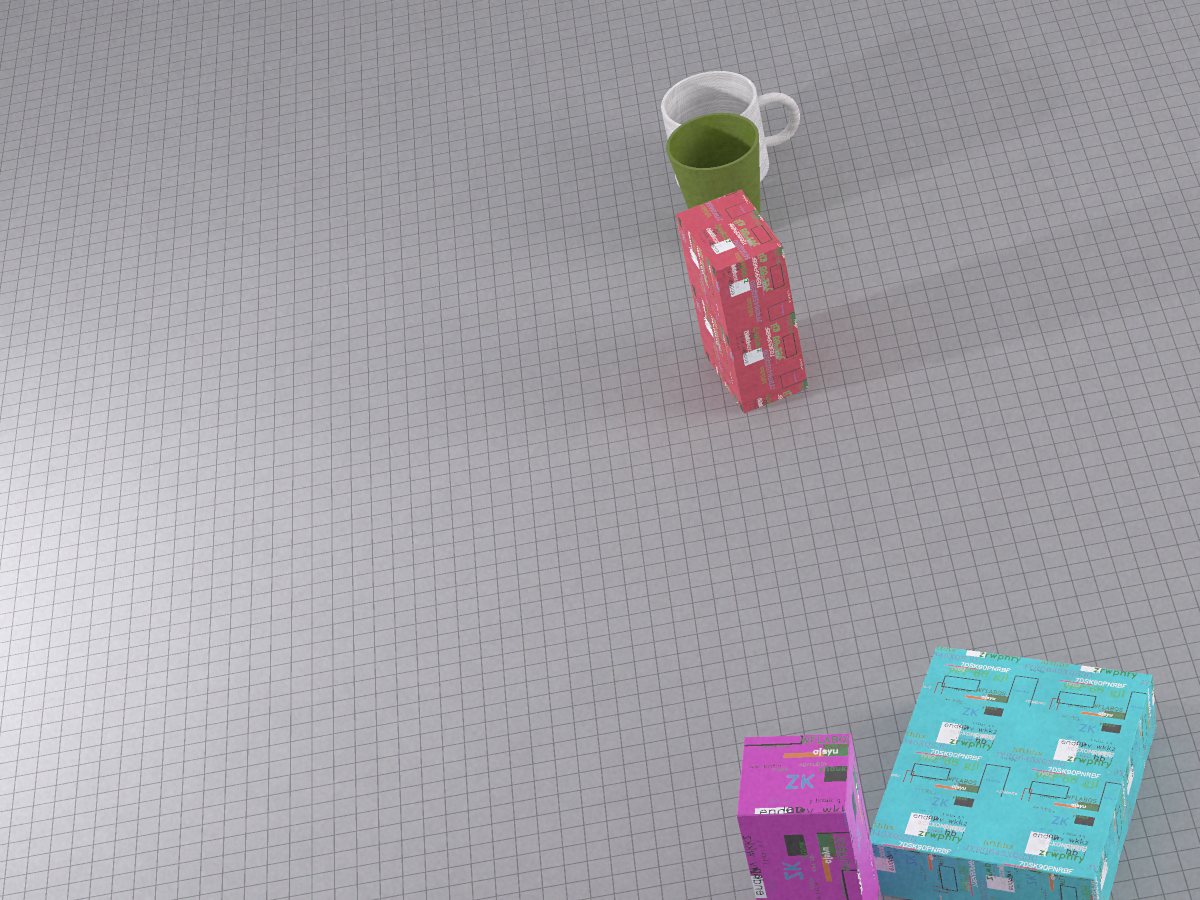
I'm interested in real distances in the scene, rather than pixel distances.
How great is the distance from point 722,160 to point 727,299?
30.5 centimetres

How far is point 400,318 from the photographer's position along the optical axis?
2.580 metres

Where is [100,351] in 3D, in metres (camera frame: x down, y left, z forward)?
(-0.093, 0.473, 2.627)

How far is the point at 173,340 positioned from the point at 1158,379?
920mm

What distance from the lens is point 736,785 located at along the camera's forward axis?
2090 mm

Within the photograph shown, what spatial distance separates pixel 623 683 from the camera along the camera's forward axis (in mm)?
2189

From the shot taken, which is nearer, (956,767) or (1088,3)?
(956,767)

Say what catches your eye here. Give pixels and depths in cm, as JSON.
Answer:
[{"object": "cup", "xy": [716, 158], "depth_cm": 257.9}]

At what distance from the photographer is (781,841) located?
1818 mm

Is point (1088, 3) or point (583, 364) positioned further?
point (1088, 3)

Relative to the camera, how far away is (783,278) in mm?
2319

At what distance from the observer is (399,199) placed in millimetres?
2718

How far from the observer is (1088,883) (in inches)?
74.74

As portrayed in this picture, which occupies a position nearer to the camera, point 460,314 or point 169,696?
point 169,696

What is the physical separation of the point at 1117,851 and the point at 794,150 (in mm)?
918

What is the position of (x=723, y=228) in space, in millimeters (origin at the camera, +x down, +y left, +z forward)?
(-186, -104, 2327)

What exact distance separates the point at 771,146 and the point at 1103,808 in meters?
0.908

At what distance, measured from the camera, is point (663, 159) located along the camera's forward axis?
2.686 m
